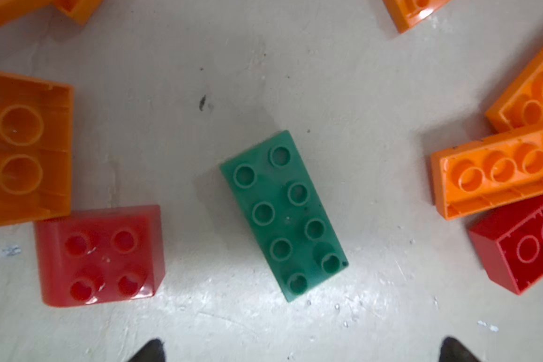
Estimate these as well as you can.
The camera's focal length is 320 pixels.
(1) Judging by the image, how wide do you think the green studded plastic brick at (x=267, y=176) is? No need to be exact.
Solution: I'd say 3 cm.
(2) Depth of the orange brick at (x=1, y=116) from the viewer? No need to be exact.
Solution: Around 10 cm.
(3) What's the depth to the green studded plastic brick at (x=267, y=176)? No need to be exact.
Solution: About 13 cm from the camera.
